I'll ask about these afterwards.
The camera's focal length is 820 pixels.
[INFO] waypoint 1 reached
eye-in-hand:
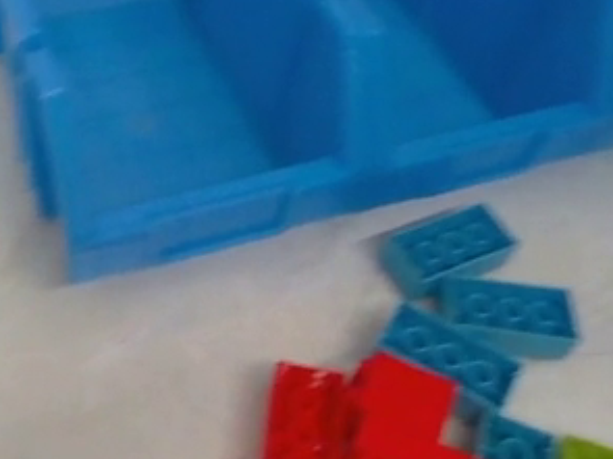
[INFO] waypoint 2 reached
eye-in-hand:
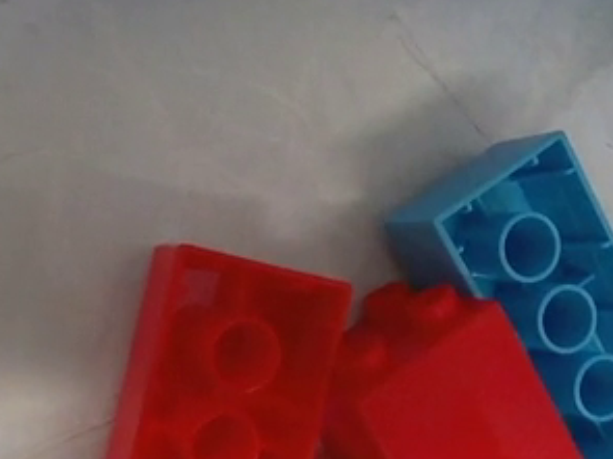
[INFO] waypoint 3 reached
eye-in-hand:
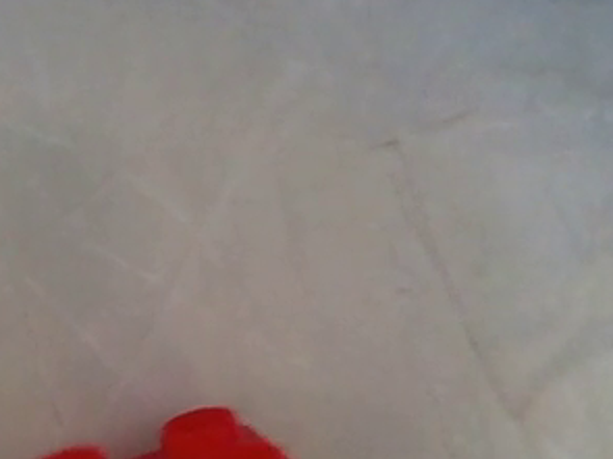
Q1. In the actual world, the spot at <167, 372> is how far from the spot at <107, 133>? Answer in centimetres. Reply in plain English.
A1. Straight-line distance, the spot at <167, 372> to the spot at <107, 133>: 3.0 centimeters.

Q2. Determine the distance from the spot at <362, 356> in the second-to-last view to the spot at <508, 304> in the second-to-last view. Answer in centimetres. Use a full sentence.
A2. The estimated distance from the spot at <508, 304> in the second-to-last view to the spot at <362, 356> in the second-to-last view is 3.7 centimeters.

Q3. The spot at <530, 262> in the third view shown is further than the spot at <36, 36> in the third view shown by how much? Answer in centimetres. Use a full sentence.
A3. Along the optical axis, the spot at <530, 262> in the third view shown is offset behind the spot at <36, 36> in the third view shown by 2.5 centimeters.

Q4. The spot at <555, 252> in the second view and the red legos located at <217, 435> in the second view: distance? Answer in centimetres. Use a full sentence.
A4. The distance from the spot at <555, 252> in the second view to the red legos located at <217, 435> in the second view is 7.2 centimeters.

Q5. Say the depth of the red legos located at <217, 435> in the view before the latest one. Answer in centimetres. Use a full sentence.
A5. The distance between the lens and the red legos located at <217, 435> in the view before the latest one is 13.6 centimeters.

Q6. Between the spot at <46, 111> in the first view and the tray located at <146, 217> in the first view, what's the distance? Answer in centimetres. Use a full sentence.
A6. From the spot at <46, 111> in the first view to the tray located at <146, 217> in the first view it is 6.7 centimeters.

